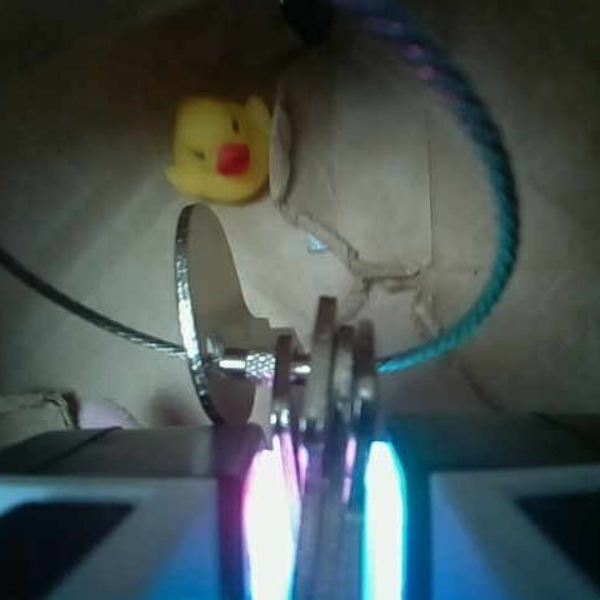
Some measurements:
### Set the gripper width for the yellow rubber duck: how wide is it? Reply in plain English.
The yellow rubber duck is roughly 2.8 centimeters across.

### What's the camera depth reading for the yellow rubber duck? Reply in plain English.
The image puts the yellow rubber duck at a depth of 11.3 centimeters.

